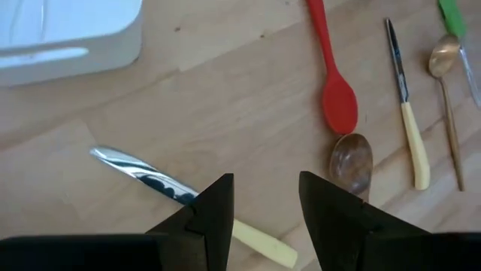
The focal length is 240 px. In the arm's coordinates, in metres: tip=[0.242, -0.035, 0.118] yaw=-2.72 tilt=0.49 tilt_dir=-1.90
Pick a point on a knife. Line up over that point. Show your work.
Knife: pixel (143, 175)
Where the gripper would land: (207, 159)
Gap right in the picture ≈ -0.057 m
Gap up in the picture ≈ -0.012 m
Picture right, in the arm's axes = (cos(yaw), sin(yaw)) = (cos(-2.72), sin(-2.72)) = (-0.912, -0.409)
Picture up, in the arm's axes = (-sin(yaw), cos(yaw)) = (0.409, -0.912)
Move = gap right · picture right + gap up · picture up = -0.057 · (-0.912, -0.409) + (-0.012) · (0.409, -0.912) = (0.047, 0.034) m
New position = tip + move = (0.242, -0.035) + (0.047, 0.034) = (0.289, -0.001) m
Distance to move = √(0.047² + 0.034²) = 0.058 m
Lined up before moving (within 0.02 m)? 0.058 ≥ 0.02, so no
